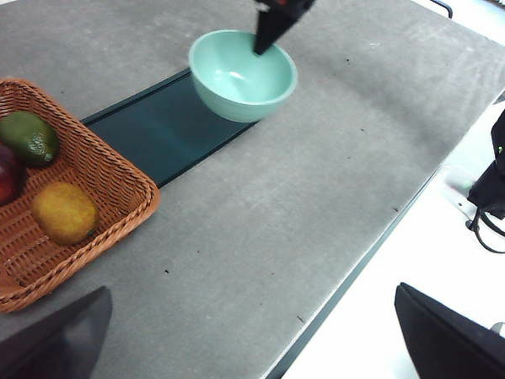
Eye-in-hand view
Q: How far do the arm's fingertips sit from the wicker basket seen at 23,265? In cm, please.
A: 37.8 centimeters
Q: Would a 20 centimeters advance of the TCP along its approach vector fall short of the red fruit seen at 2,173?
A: yes
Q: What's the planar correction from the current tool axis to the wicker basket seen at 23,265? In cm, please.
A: left 24.6 centimeters and down 13.4 centimeters
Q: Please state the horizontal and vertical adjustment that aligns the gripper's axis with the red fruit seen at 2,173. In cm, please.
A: left 27.4 centimeters and down 4.5 centimeters
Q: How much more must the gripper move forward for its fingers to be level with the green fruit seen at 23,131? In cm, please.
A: 34.4 centimeters
